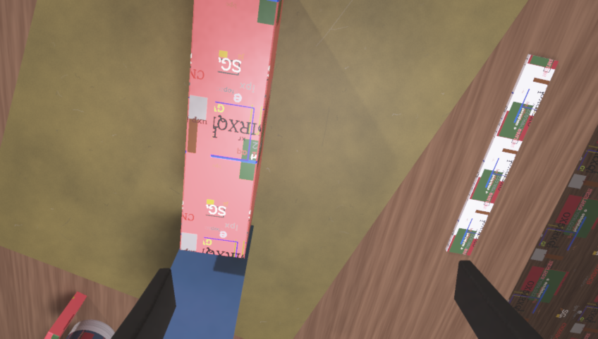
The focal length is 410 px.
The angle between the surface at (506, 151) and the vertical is 90 deg.
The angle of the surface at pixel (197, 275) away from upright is 0 deg.
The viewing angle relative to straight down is 24 deg.
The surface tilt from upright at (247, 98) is 90 deg.
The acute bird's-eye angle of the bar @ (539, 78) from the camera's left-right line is 78 deg.
